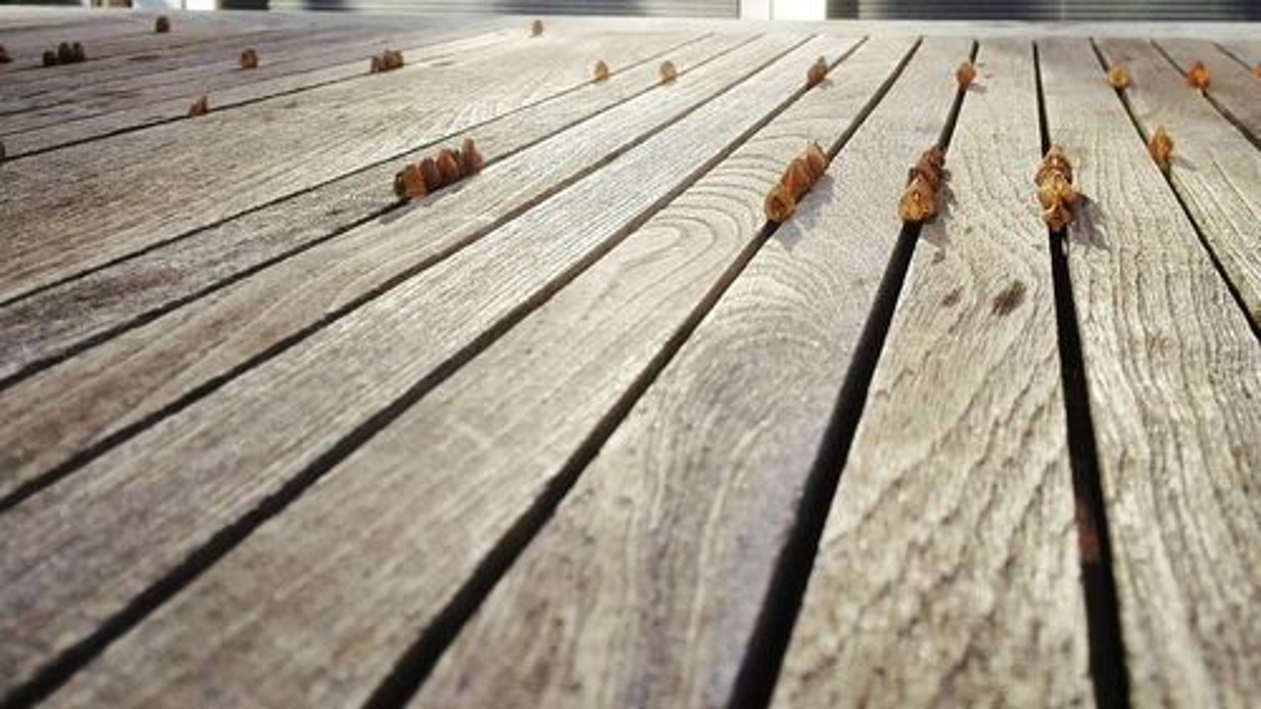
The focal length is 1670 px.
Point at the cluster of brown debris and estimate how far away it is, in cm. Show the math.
Position in the image: (437, 170)
Endpoints: (394, 190), (480, 155)
Span in the image = √((480 − 394)² + (190 − 155)²) = 93 px
Real span ≈ 3.6 cm
Distance from the camera = focal length × real span / span in the image = 1670 × 3.6 / 93 = 64.6 cm
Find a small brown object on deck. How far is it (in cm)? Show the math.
Position in the image: (1055, 190)
Endpoints: (1052, 147), (1057, 230)
Span in the image = √((1057 − 1052)² + (230 − 147)²) = 83 px
Real span ≈ 3.0 cm
Distance from the camera = focal length × real span / span in the image = 1670 × 3.0 / 83 = 60.4 cm
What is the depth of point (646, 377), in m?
0.470
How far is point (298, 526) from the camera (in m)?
0.410
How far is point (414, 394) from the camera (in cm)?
46.3
